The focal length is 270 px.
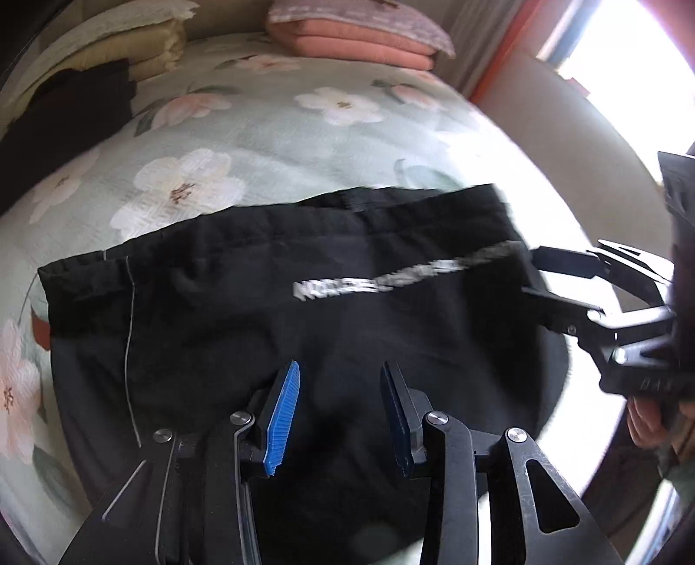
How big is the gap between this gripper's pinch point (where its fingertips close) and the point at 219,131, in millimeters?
434

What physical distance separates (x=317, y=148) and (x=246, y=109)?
19.0 centimetres

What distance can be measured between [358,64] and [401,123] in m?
0.44

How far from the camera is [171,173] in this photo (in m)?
0.30

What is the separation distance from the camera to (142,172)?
0.29m

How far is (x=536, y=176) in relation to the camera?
1.990 feet

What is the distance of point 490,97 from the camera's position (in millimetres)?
1115

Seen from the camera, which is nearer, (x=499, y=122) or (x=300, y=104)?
(x=300, y=104)

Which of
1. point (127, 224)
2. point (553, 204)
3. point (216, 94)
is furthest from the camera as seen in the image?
point (553, 204)

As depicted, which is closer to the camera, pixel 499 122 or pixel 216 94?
pixel 216 94

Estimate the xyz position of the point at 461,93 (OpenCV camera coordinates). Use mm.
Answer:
(715, -1217, 1153)

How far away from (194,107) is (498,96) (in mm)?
1622

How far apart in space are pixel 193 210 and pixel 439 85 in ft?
3.31

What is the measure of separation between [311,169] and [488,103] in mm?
1586

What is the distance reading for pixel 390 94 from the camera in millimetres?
567

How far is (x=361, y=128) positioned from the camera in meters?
0.44

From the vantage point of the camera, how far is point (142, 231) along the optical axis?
0.25m

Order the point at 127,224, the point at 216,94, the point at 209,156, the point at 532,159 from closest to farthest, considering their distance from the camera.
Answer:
the point at 127,224 → the point at 209,156 → the point at 216,94 → the point at 532,159

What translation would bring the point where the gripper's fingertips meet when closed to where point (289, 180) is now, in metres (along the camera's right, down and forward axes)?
(-0.070, -0.191, 0.204)

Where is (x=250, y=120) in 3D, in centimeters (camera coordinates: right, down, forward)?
(-16.3, -31.3, 38.4)

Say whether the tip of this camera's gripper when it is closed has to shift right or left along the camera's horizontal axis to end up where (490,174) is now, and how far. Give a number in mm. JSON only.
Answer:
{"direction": "right", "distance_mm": 333}

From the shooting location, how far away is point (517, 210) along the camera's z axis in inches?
18.09

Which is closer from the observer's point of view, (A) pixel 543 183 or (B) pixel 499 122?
(A) pixel 543 183

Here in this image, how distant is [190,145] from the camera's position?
0.33 meters

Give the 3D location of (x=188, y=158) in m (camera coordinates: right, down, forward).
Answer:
(-0.229, -0.206, 0.317)

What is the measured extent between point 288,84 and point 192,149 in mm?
322
